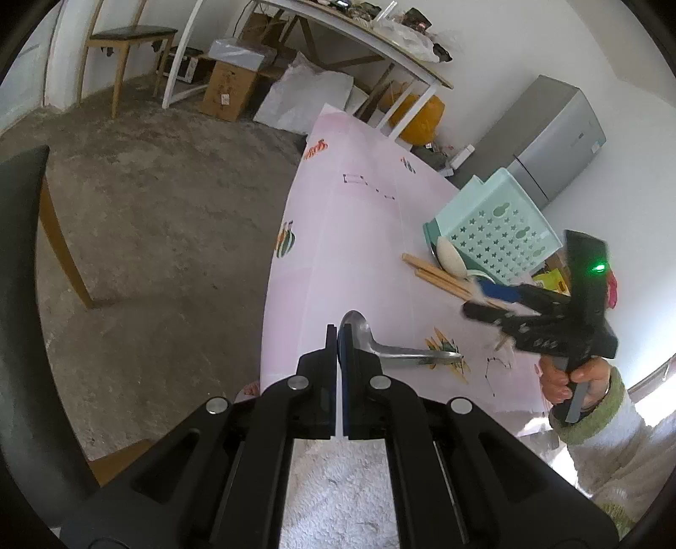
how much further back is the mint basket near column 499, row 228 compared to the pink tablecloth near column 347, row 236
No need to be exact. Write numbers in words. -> Four centimetres
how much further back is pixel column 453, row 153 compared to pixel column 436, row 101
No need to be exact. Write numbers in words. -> Forty-four centimetres
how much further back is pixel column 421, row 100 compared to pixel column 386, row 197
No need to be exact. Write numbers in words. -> Forty-nine centimetres
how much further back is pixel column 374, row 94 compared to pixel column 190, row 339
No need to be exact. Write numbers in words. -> Ninety-three centimetres
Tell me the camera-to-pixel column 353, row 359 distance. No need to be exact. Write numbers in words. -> Nine centimetres
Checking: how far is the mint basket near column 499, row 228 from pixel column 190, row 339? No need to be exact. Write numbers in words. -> Sixty-two centimetres
